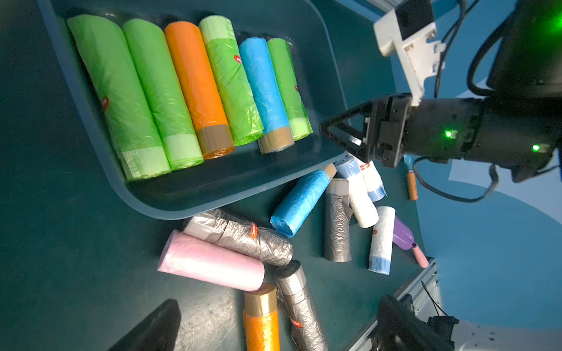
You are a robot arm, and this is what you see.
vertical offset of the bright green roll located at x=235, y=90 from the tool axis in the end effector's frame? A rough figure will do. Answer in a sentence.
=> It's 8 cm up.
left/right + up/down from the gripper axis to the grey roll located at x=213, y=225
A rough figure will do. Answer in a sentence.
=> It's 7 cm to the left and 5 cm down.
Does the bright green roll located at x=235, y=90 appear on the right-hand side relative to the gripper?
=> Nope.
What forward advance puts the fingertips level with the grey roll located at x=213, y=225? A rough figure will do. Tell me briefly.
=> Something like 12 cm.
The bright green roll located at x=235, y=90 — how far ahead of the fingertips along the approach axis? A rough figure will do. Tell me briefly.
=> Still 21 cm.
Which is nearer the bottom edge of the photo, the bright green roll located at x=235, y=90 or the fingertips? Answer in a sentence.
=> The fingertips are closer to the bottom edge than the bright green roll located at x=235, y=90.
